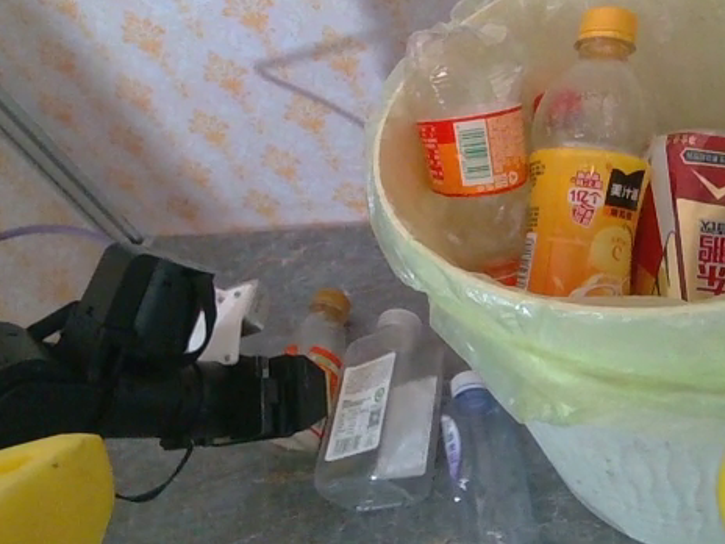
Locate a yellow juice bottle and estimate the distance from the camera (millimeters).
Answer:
[586,207], 292 millimeters

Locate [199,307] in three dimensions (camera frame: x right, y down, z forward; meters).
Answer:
(-0.109, 0.023, 0.424)

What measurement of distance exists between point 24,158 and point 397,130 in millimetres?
718

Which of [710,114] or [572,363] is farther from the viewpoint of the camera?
[710,114]

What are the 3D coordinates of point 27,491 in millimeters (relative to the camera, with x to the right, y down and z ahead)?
(-41, 27, 80)

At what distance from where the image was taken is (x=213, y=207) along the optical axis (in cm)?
84.7

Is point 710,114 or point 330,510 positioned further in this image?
point 330,510

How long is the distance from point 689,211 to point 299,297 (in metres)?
0.484

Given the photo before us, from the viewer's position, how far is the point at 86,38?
2.209 feet

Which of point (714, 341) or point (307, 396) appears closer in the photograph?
point (714, 341)

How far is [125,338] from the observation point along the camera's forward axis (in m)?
0.389

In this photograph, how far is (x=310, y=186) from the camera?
0.740m

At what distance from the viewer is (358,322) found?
2.114 ft

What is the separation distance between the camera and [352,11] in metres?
0.530

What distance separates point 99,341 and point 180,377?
6.4cm

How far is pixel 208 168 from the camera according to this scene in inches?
30.77

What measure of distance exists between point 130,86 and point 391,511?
54.1 centimetres

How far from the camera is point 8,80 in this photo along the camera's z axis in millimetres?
779
